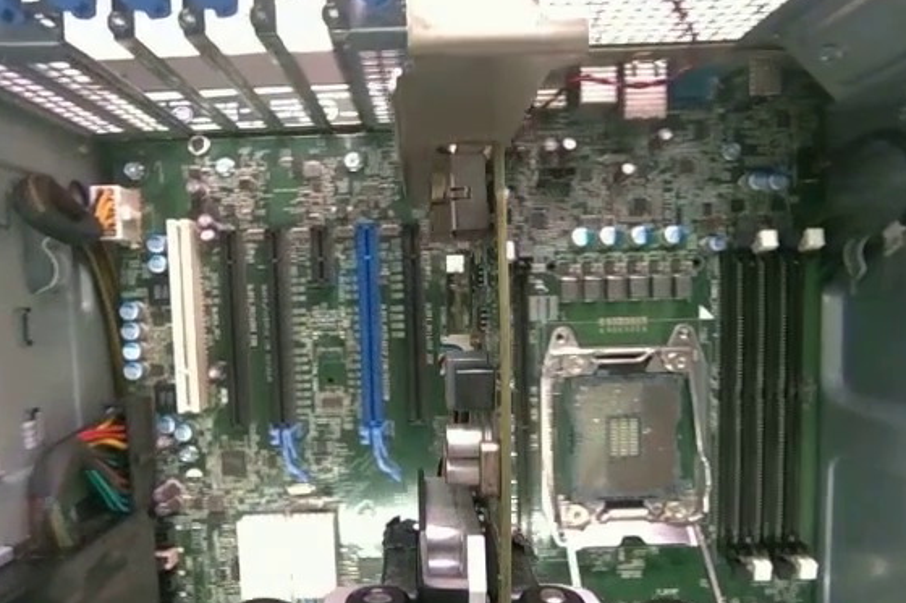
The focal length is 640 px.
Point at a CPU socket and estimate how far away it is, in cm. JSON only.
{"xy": [623, 429], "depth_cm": 29.3}
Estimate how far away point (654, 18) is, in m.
0.222
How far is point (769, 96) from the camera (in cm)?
26.4
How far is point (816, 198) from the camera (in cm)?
28.5
